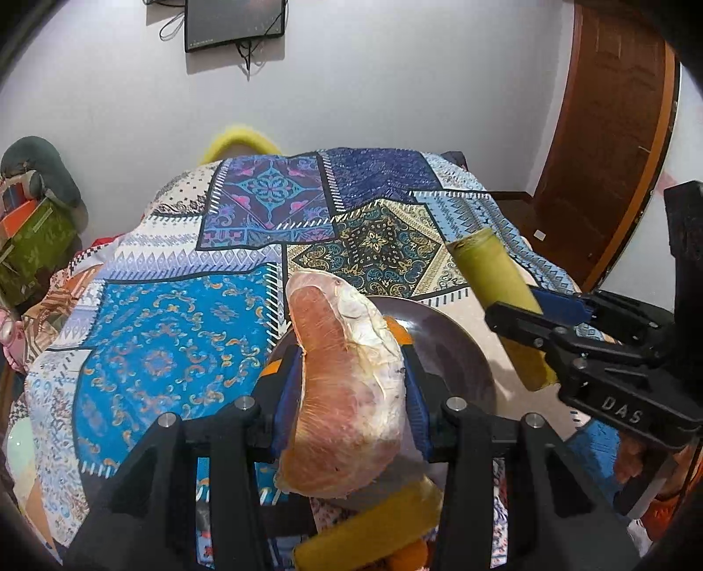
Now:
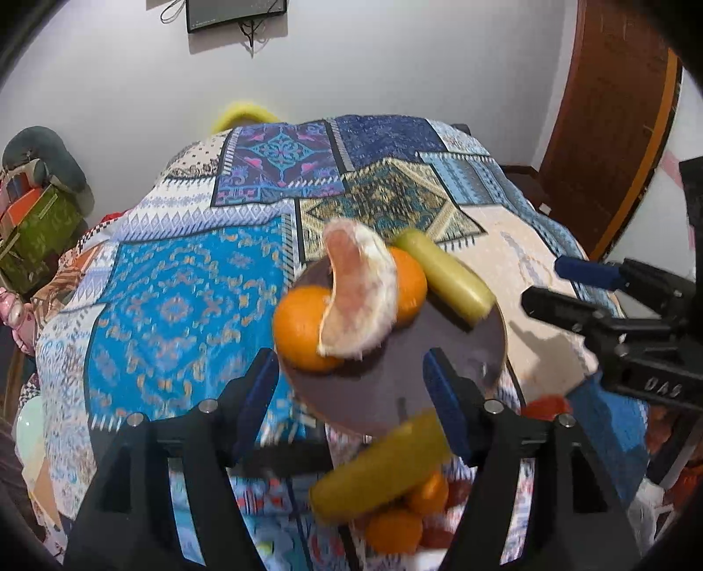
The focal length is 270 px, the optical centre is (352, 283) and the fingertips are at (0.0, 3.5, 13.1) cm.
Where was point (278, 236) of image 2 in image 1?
[263, 288]
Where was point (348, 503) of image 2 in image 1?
[331, 562]
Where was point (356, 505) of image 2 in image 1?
[339, 565]
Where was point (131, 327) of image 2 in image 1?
[116, 378]
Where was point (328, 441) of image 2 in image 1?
[311, 506]
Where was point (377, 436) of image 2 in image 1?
[359, 505]
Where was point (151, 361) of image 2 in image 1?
[136, 416]
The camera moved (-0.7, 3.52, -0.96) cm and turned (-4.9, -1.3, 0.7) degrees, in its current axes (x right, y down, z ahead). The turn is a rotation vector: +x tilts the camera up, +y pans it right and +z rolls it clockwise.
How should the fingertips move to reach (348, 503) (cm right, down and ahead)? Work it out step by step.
Match in image 1: (331, 562)
Lens distortion: too large to triangulate
Depth by eye: about 11.7 cm
Right of the camera: about -0.2 cm
Down from the camera: about 12.6 cm
Offset = (right, down, depth) - fingertips = (-0.2, 12.6, 11.7) - (0.0, 3.5, 13.1) = (-0.2, 9.1, -1.4) cm
Between the fingers? no
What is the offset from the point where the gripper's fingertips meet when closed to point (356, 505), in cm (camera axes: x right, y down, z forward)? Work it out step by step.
Match in image 1: (339, 565)
Lens distortion: too large to triangulate
Depth by eye: about 11.6 cm
Right of the camera: about 0.2 cm
Down from the camera: about 12.8 cm
Offset = (right, down, depth) - fingertips = (0.2, 12.8, 11.6) - (0.0, 3.5, 13.1) = (0.2, 9.3, -1.5) cm
Between the fingers? no
